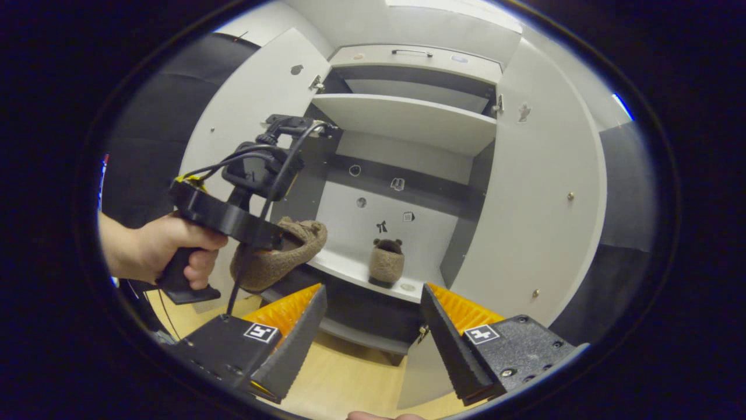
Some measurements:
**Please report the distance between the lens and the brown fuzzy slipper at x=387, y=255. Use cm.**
35.9 cm

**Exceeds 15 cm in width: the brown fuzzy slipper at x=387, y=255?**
No

